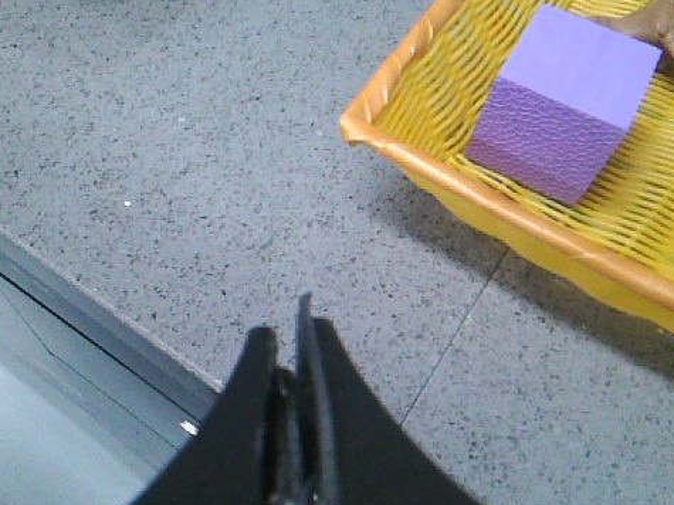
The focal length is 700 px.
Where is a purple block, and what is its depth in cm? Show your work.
Pixel: (569, 90)
Edges: (526, 184), (598, 25)
Apparent size = sqrt((598 - 526)^2 + (184 - 25)^2) = 175 px
True size ≈ 8.1 cm
Distance from the camera = focal length * true size / apparent size = 700 * 8.1 / 175 = 32.4 cm
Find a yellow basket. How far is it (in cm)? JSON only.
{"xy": [647, 244], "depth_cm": 33.6}
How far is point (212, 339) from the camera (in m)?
0.33
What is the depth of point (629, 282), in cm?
26.0
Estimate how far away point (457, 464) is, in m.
0.29
